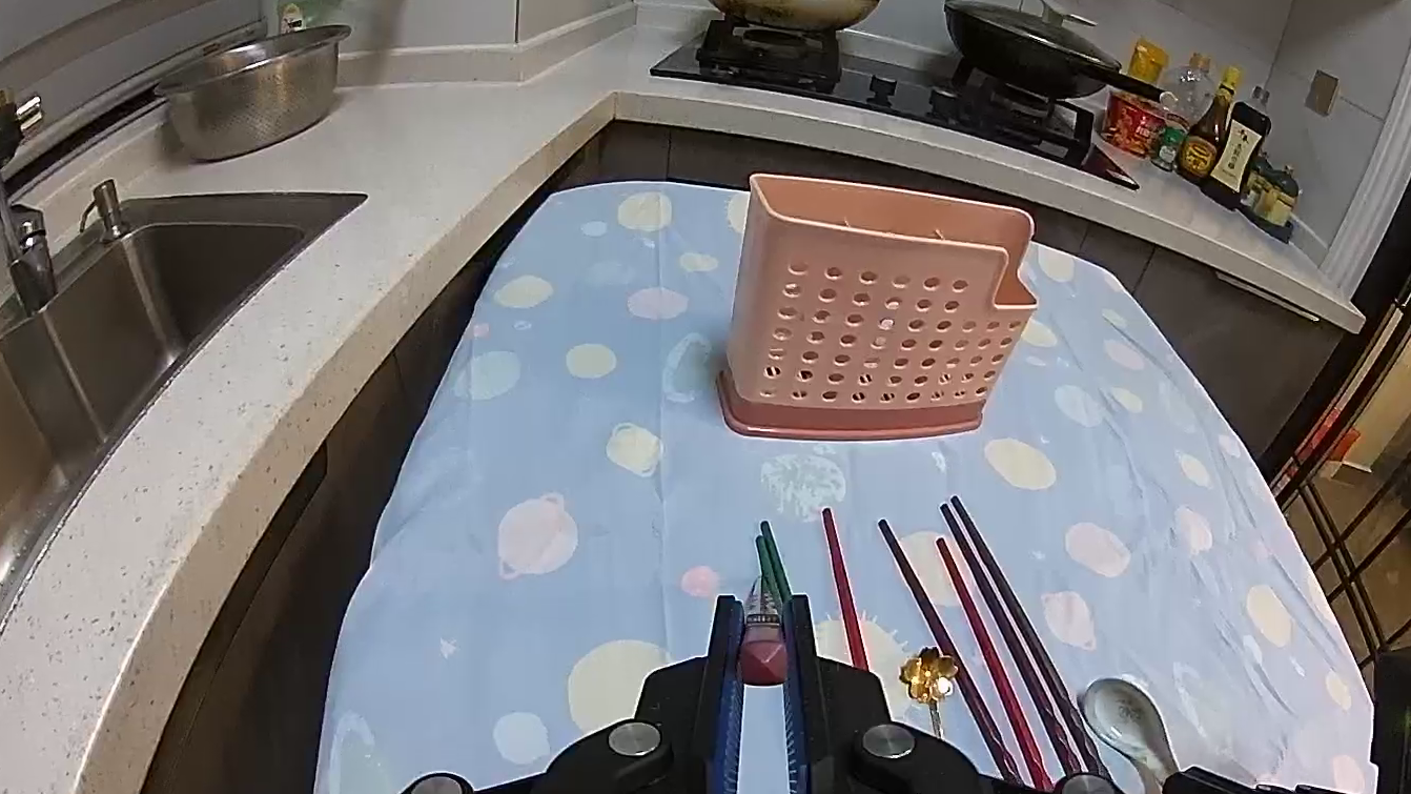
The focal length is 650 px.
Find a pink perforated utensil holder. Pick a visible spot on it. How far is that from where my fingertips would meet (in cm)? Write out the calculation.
Where the fingertips would meet: at (761, 613), depth ≈ 13.1 cm
Pink perforated utensil holder: at (876, 316), depth ≈ 35.1 cm
Forward = object depth - fingertip depth = 35.1 - 13.1 = 22.0 cm
Right of the fingertips ≈ 6.3 cm
Down from the fingertips ≈ -10.6 cm
Distance = sqrt(forward^2 + right^2 + down^2) = sqrt(22.0^2 + 6.3^2 + (-10.6)^2) = 25.2 cm
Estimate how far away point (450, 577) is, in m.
0.294
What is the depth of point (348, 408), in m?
0.342
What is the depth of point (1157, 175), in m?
1.003
